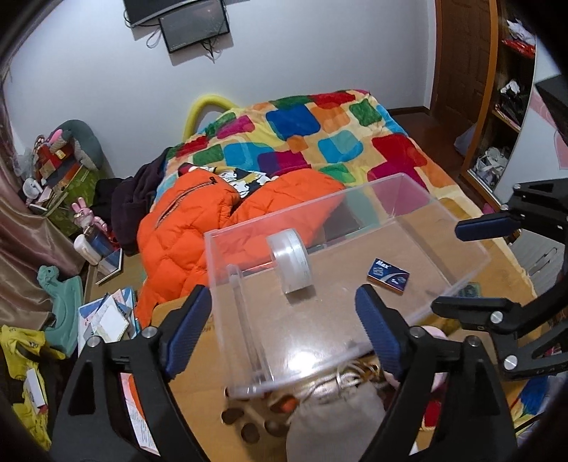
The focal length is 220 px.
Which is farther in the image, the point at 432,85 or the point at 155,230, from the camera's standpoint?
the point at 432,85

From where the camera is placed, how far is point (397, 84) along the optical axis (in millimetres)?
1545

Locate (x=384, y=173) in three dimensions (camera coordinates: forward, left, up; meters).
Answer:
(0.519, -0.265, 0.147)

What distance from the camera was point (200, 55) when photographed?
98.6 cm

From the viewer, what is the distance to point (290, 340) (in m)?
0.202

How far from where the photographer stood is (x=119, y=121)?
1.064 meters

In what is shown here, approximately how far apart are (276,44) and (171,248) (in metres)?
1.496

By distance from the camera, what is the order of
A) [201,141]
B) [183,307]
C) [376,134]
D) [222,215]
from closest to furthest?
[183,307]
[222,215]
[376,134]
[201,141]

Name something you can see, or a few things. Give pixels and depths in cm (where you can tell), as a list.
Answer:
- grey cloth pouch [337,419]
- small blue staple box [389,275]: 22.2 cm
- clear acrylic box [408,192]
- bed [320,132]: 65.3 cm
- orange padded jacket [185,227]: 32.3 cm

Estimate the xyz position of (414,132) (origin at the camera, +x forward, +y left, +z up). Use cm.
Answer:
(157.1, -117.6, 87.5)

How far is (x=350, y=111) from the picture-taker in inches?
24.84

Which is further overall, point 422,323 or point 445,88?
point 445,88

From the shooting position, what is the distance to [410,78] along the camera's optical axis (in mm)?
1505

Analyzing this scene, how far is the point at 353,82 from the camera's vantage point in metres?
1.456

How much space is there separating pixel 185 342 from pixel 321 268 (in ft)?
0.665

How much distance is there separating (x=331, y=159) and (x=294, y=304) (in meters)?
0.499

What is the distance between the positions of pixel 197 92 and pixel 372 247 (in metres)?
1.495

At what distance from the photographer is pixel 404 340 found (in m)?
0.064
